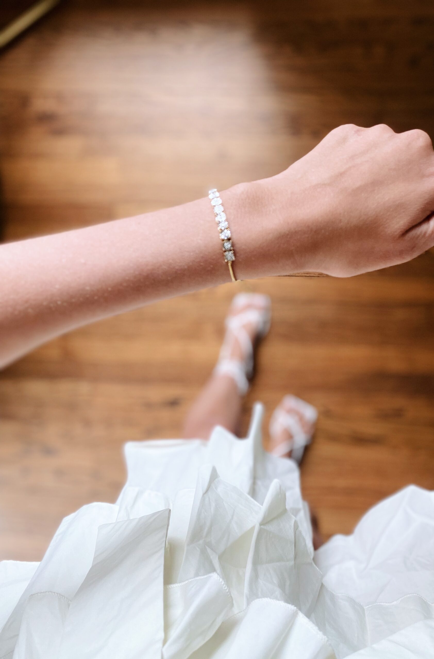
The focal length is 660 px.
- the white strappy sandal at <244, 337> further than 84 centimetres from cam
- Yes.
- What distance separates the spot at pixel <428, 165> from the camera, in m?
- Around 0.844 metres.
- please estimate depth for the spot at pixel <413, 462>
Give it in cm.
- Around 144.5 centimetres.
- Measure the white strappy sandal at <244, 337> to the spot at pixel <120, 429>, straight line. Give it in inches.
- Around 13.8 inches.
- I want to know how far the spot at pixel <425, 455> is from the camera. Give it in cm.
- Around 144.8 centimetres.
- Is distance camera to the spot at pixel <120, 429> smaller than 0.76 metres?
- No.
